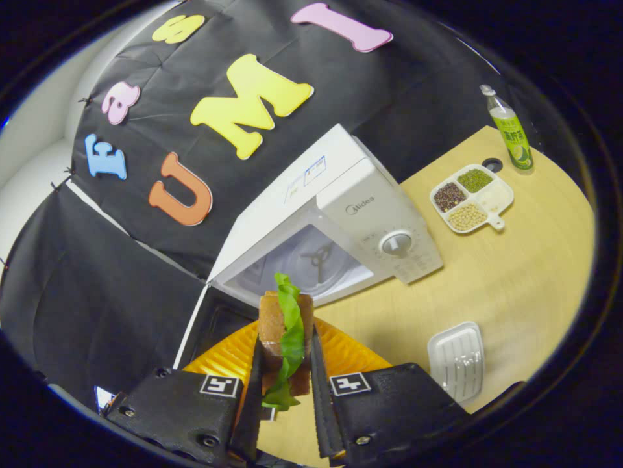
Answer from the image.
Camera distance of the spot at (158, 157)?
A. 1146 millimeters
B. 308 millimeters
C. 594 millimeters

C.

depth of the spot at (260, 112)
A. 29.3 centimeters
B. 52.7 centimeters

B.

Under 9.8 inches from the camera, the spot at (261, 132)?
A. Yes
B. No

B.

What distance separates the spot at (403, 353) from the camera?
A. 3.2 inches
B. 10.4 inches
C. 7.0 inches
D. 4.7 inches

B.

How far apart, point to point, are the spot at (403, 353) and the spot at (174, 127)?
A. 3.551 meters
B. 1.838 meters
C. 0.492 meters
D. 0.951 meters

D.

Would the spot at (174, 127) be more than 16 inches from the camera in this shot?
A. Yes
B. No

A.

